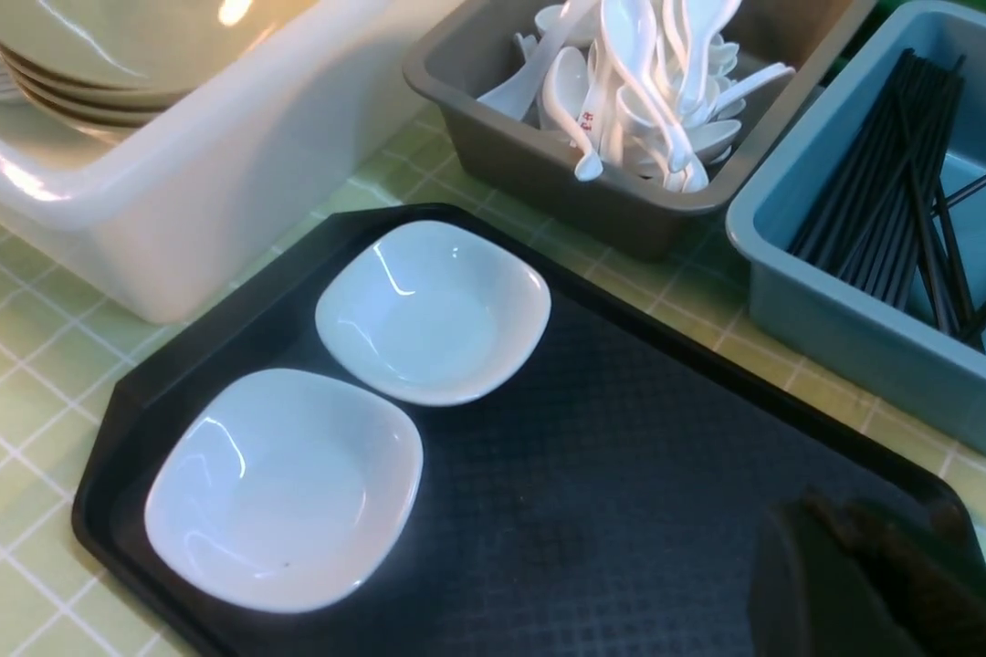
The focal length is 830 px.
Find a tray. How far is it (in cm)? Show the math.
Position in the image: (606, 475)
Edges: (99, 430), (852, 430)
Apparent span = 852 - 99 = 753 px
Real span: about 40.5 cm
Distance from the camera = focal length * real span / apparent span = 830 * 40.5 / 753 = 44.6 cm
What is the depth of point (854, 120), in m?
0.503
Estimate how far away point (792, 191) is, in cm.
47.1
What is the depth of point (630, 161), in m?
0.479
